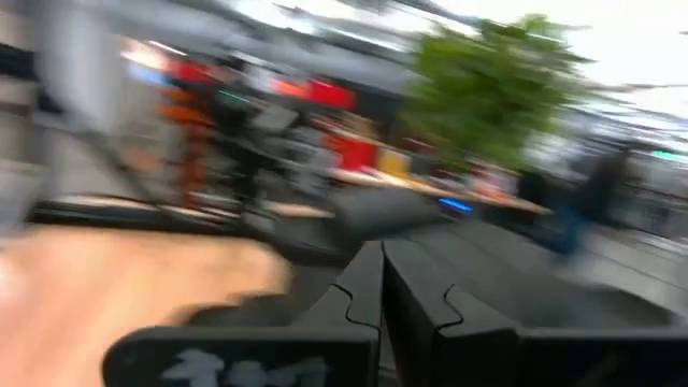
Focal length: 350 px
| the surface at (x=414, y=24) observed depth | 13 ft |
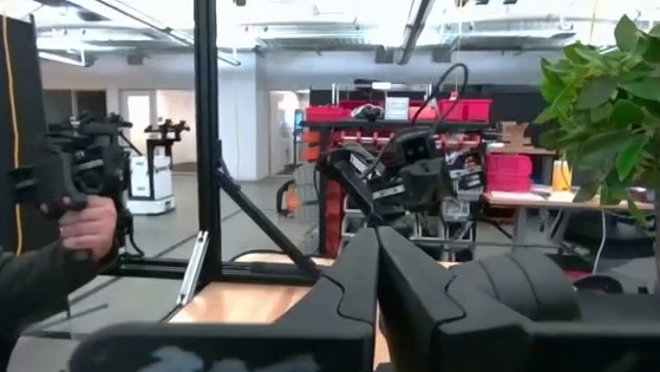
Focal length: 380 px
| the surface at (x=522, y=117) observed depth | 12 ft |
